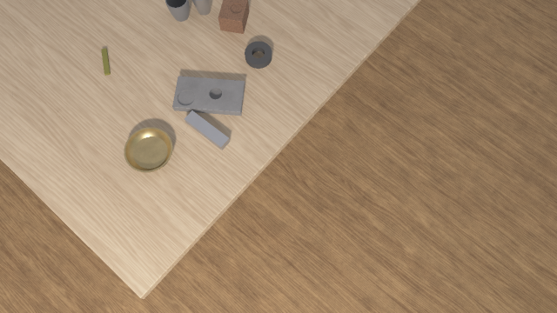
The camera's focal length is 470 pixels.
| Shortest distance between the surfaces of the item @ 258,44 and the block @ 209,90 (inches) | 2 |
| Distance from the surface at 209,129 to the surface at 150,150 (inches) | 6 |
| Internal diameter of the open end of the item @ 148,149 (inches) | 4 |
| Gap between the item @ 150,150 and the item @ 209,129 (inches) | 2 |
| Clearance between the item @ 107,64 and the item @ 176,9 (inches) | 7 |
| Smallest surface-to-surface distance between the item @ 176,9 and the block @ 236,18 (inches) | 3 |
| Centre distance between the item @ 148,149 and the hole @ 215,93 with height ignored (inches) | 8 |
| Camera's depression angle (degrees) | 70 |
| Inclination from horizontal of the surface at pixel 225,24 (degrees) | 90 |
